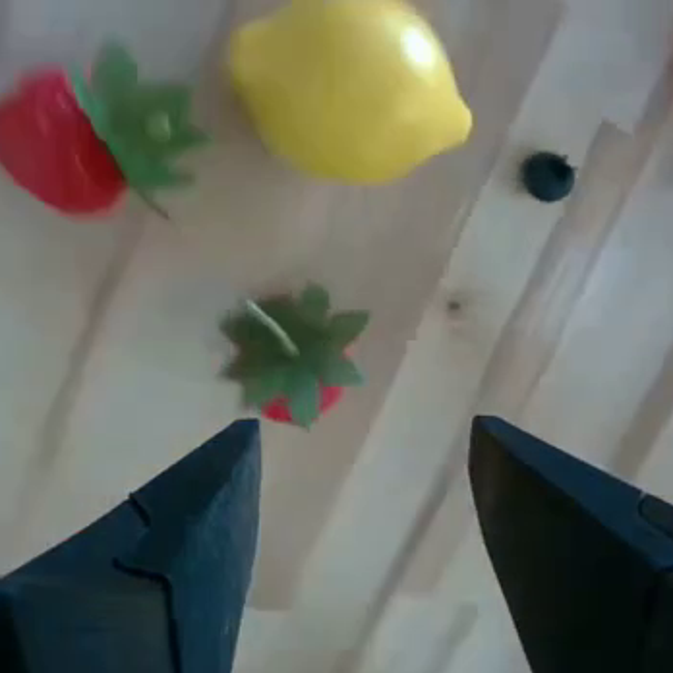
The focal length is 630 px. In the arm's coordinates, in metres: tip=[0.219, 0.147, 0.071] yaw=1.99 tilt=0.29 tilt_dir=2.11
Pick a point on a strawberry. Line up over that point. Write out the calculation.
Strawberry: pixel (294, 370)
Going straight down, the gripper lands at: (293, 345)
Offset right in the picture ≈ 0.000 m
Offset up in the picture ≈ -0.005 m
Picture right, in the arm's axes = (cos(yaw), sin(yaw)) = (cos(1.99), sin(1.99)) = (-0.407, 0.913)
Picture up, in the arm's axes = (-sin(yaw), cos(yaw)) = (-0.913, -0.407)
Move = offset right · picture right + offset up · picture up = 0.000 · (-0.407, 0.913) + (-0.005) · (-0.913, -0.407) = (0.005, 0.002) m
Goal = tip + move = (0.219, 0.147) + (0.005, 0.002) = (0.224, 0.149) m
Distance to move = √(0.005² + 0.002²) = 0.005 m
Lined up to begin with (within 0.02 m)? 0.005 < 0.02, so yes
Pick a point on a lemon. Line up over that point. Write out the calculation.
Lemon: pixel (337, 64)
Going straight down, the gripper lands at: (293, 345)
Offset right in the picture ≈ 0.007 m
Offset up in the picture ≈ 0.067 m
Picture right, in the arm's axes = (cos(yaw), sin(yaw)) = (cos(1.99), sin(1.99)) = (-0.407, 0.913)
Picture up, in the arm's axes = (-sin(yaw), cos(yaw)) = (-0.913, -0.407)
Move = offset right · picture right + offset up · picture up = 0.007 · (-0.407, 0.913) + 0.067 · (-0.913, -0.407) = (-0.064, -0.021) m
Goal = tip + move = (0.219, 0.147) + (-0.064, -0.021) = (0.155, 0.126) m
Distance to move = √((-0.064)² + (-0.021)²) = 0.067 m
Lined up to begin with (within 0.02 m)? 0.067 ≥ 0.02, so no
